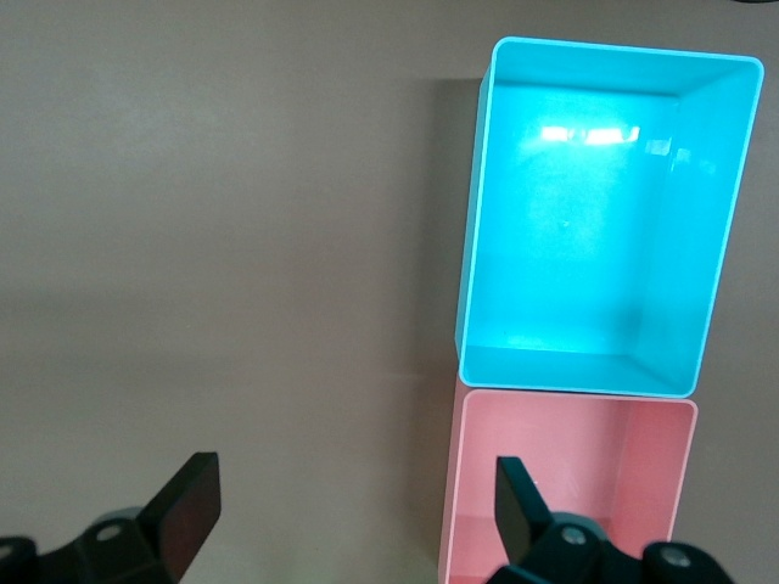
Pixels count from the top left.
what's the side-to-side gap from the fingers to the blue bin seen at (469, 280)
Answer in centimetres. Right by 8.6cm
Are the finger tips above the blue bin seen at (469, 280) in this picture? No
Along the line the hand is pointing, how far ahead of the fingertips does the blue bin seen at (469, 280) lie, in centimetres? 28.9cm
